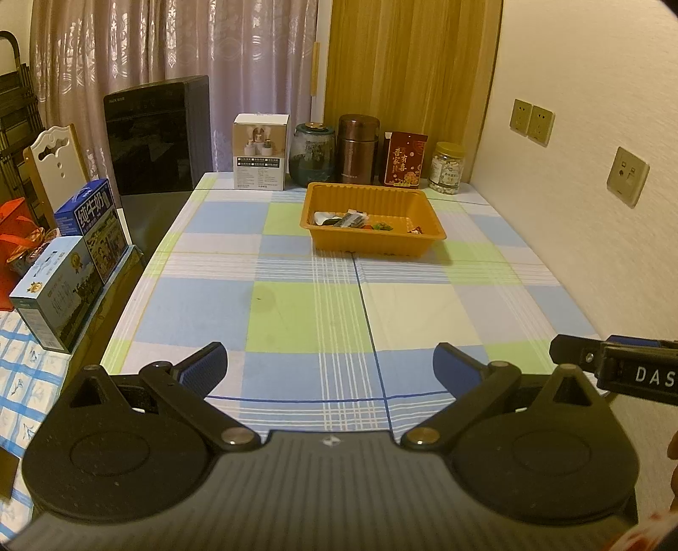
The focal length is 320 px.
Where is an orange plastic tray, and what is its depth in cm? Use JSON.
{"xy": [415, 199], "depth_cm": 71.1}
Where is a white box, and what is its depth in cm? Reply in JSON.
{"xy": [261, 151], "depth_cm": 73.6}
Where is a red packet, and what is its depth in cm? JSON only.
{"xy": [405, 159], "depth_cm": 82.1}
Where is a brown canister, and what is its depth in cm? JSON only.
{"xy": [358, 148], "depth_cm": 78.8}
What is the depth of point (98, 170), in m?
1.580
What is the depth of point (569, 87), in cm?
46.9
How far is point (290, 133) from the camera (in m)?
0.800
